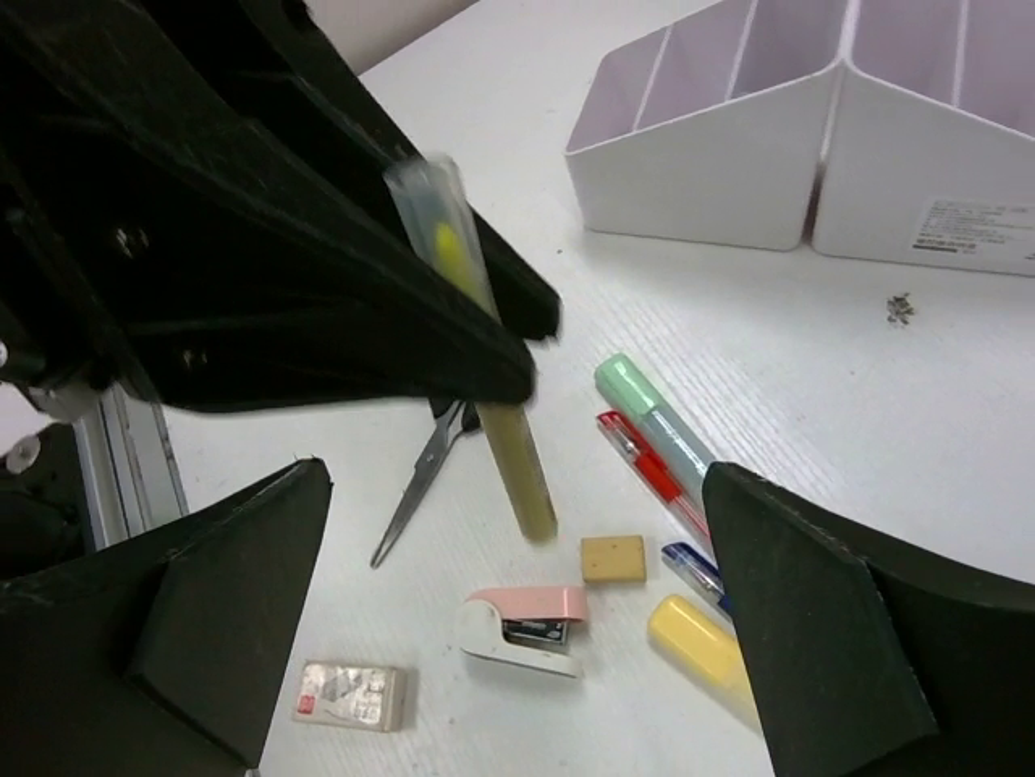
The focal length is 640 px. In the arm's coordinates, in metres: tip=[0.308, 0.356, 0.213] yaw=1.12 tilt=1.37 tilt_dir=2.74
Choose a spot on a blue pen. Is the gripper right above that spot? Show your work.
Blue pen: pixel (696, 570)
Where the gripper would land: (536, 508)
Gap right in the image ≈ 0.042 m
Gap up in the image ≈ 0.020 m (measured in the arm's xy plane; from this camera angle, the point appears below the landing spot)
Image right, in the arm's axes = (cos(yaw), sin(yaw)) = (cos(1.12), sin(1.12)) = (0.436, 0.900)
Image up, in the arm's axes = (-sin(yaw), cos(yaw)) = (-0.900, 0.436)
Move = gap right * image right + gap up * image up = 0.042 * (0.436, 0.900) + 0.020 * (-0.900, 0.436) = (0.000, 0.047) m
Goal = tip + move = (0.308, 0.356) + (0.000, 0.047) = (0.308, 0.403) m
Length of the move = sqrt(0.000^2 + 0.047^2) = 0.047 m
Lined up (within 0.02 m)? 0.047 >= 0.02, so no
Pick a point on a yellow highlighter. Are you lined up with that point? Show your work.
Yellow highlighter: pixel (426, 186)
Where the gripper would land: (536, 508)
Gap right in the image ≈ -0.002 m
Gap up in the image ≈ 0.036 m
Image right, in the arm's axes = (cos(yaw), sin(yaw)) = (cos(1.12), sin(1.12)) = (0.436, 0.900)
Image up, in the arm's axes = (-sin(yaw), cos(yaw)) = (-0.900, 0.436)
Move = gap right * image right + gap up * image up = -0.002 * (0.436, 0.900) + 0.036 * (-0.900, 0.436) = (-0.033, 0.014) m
Goal = tip + move = (0.308, 0.356) + (-0.033, 0.014) = (0.275, 0.370) m
Length of the move = sqrt((-0.033)^2 + 0.014^2) = 0.036 m
Lined up (within 0.02 m)? 0.036 >= 0.02, so no
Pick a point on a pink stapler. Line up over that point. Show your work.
Pink stapler: pixel (505, 624)
Where the gripper would land: (536, 508)
Gap right in the image ≈ -0.054 m
Gap up in the image ≈ -0.004 m
Image right, in the arm's axes = (cos(yaw), sin(yaw)) = (cos(1.12), sin(1.12)) = (0.436, 0.900)
Image up, in the arm's axes = (-sin(yaw), cos(yaw)) = (-0.900, 0.436)
Move = gap right * image right + gap up * image up = -0.054 * (0.436, 0.900) + (-0.004) * (-0.900, 0.436) = (-0.020, -0.050) m
Goal = tip + move = (0.308, 0.356) + (-0.020, -0.050) = (0.288, 0.306) m
Length of the move = sqrt((-0.020)^2 + (-0.050)^2) = 0.054 m
Lined up already (within 0.02 m)? 0.054 >= 0.02, so no
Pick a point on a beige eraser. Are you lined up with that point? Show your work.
Beige eraser: pixel (612, 559)
Where the gripper would land: (536, 508)
Gap right in the image ≈ 0.001 m
Gap up in the image ≈ 0.027 m (measured in the arm's xy plane; from this camera angle, the point appears below the landing spot)
Image right, in the arm's axes = (cos(yaw), sin(yaw)) = (cos(1.12), sin(1.12)) = (0.436, 0.900)
Image up, in the arm's axes = (-sin(yaw), cos(yaw)) = (-0.900, 0.436)
Move = gap right * image right + gap up * image up = 0.001 * (0.436, 0.900) + 0.027 * (-0.900, 0.436) = (-0.024, 0.013) m
Goal = tip + move = (0.308, 0.356) + (-0.024, 0.013) = (0.284, 0.369) m
Length of the move = sqrt((-0.024)^2 + 0.013^2) = 0.027 m
Lined up (within 0.02 m)? 0.027 >= 0.02, so no
